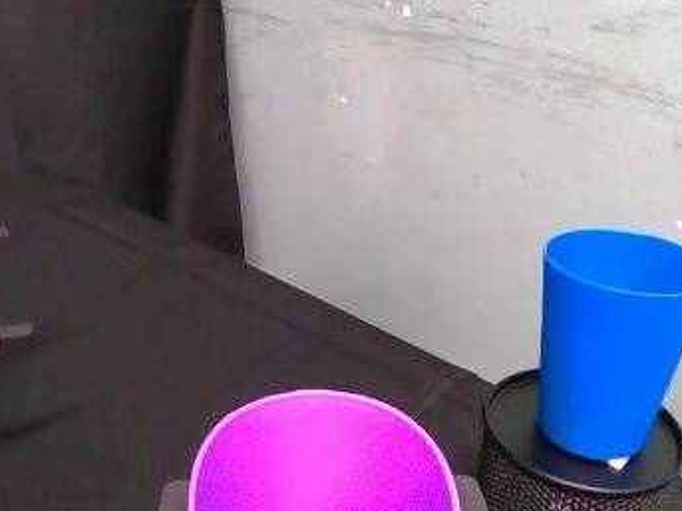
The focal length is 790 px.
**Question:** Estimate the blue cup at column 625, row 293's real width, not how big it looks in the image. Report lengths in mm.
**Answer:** The width of the blue cup at column 625, row 293 is 52 millimeters.

